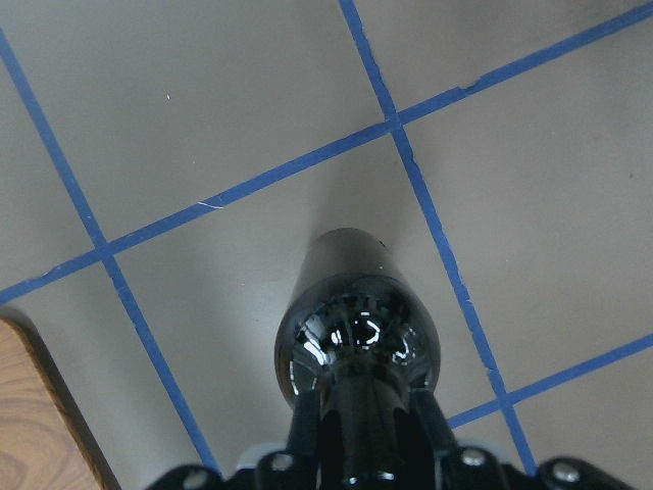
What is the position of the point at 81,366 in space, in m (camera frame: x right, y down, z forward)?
(-0.201, 0.100, 0.376)

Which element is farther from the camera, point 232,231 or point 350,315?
point 232,231

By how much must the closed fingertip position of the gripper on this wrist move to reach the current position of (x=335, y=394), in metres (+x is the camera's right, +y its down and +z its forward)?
(-0.010, -0.009, -0.003)

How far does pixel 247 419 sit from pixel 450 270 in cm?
20.3

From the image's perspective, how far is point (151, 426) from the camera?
1.257 ft

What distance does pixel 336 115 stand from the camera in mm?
353

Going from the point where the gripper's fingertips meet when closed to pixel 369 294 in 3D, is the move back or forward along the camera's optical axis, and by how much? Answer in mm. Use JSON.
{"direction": "forward", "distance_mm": 39}

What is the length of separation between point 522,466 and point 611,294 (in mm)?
159

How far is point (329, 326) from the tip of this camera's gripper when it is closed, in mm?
42

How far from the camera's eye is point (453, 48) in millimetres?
347

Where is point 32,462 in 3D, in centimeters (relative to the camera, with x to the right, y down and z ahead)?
(-24.7, 18.1, 38.4)

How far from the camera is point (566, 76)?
35.1 cm

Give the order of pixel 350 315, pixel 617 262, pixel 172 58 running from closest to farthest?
pixel 350 315 < pixel 172 58 < pixel 617 262

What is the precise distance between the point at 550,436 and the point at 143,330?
13.48 inches

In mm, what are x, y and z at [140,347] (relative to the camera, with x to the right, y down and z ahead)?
(-153, 84, 374)

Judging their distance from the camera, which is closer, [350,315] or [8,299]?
[350,315]

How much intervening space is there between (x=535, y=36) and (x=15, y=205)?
411 millimetres

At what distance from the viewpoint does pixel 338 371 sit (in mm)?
171

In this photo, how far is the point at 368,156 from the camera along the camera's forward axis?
35.7 cm

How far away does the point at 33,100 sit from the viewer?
0.35m

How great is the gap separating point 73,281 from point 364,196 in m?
0.23

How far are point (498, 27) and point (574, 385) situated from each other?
28.7 centimetres

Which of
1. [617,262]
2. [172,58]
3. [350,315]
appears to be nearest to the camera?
[350,315]

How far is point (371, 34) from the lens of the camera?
345 millimetres

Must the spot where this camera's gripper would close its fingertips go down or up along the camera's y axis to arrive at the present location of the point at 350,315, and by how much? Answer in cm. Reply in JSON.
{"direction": "up", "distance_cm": 3.0}

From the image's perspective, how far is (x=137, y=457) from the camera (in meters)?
0.39

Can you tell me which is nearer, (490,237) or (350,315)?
(350,315)
